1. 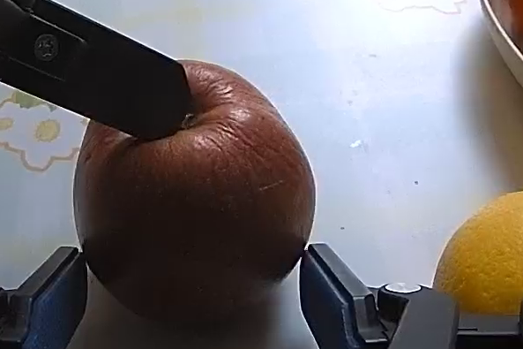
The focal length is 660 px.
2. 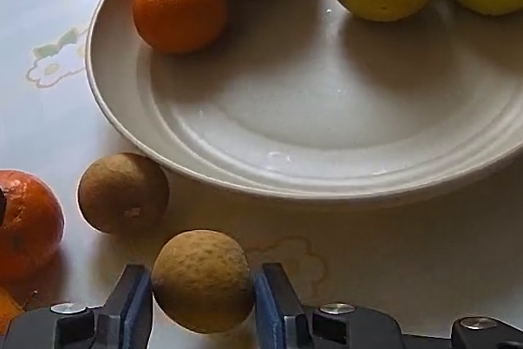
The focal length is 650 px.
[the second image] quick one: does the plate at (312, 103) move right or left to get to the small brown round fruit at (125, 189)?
Left.

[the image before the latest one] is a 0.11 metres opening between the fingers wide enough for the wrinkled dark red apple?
Yep.

